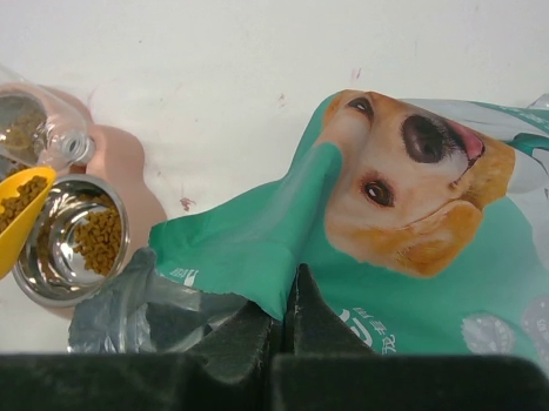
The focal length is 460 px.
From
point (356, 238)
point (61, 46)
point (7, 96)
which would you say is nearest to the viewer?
point (356, 238)

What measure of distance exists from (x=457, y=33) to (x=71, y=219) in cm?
45.3

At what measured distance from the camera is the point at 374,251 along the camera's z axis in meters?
0.18

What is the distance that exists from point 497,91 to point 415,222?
1.036ft

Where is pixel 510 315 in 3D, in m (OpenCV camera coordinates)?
(0.111, 0.052, 0.206)

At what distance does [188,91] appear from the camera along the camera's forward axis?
0.53 m

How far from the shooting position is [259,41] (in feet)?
1.72

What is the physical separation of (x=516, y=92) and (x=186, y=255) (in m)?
0.40

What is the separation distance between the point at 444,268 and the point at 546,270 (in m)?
0.07

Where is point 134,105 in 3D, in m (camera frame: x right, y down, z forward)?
(-0.161, -0.116, 0.550)

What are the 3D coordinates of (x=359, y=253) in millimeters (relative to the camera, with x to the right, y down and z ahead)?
(34, 19, 181)

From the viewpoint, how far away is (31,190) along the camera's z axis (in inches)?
15.63

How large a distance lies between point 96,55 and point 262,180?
27.4 cm

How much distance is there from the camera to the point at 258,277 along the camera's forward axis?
123 mm

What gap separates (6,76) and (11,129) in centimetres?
4.4

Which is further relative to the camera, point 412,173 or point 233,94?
point 233,94

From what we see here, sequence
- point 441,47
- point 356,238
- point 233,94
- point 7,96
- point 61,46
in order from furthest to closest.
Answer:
1. point 61,46
2. point 233,94
3. point 441,47
4. point 7,96
5. point 356,238

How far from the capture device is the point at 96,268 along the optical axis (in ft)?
1.62

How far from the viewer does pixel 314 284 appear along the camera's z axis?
12.5 centimetres

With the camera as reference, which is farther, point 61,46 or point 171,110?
point 61,46

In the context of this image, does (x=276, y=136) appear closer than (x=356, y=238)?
No

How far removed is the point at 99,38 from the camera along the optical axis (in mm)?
586

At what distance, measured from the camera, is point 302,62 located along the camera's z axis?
1.653ft
